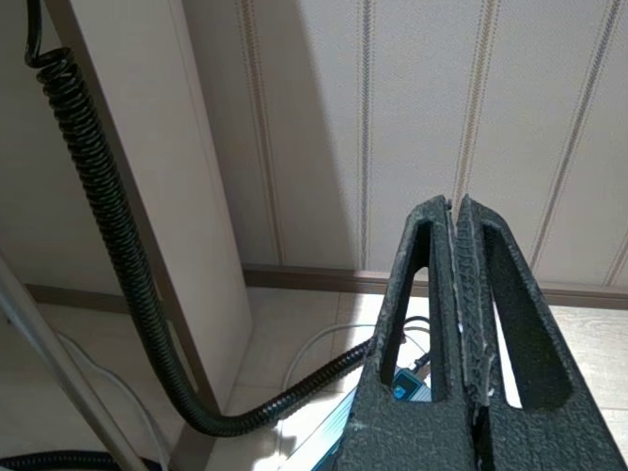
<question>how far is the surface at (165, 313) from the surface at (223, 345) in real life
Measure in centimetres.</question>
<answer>Just about 16.7 centimetres.</answer>
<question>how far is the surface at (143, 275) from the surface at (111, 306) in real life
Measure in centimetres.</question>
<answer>Just about 47.8 centimetres.</answer>
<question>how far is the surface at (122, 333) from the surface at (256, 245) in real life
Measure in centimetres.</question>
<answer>Just about 23.3 centimetres.</answer>
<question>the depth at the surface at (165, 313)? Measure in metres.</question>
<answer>0.628 metres or so.</answer>
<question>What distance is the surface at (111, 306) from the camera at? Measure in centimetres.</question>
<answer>Maybe 96.7 centimetres.</answer>
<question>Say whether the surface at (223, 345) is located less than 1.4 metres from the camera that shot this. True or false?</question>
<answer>true</answer>
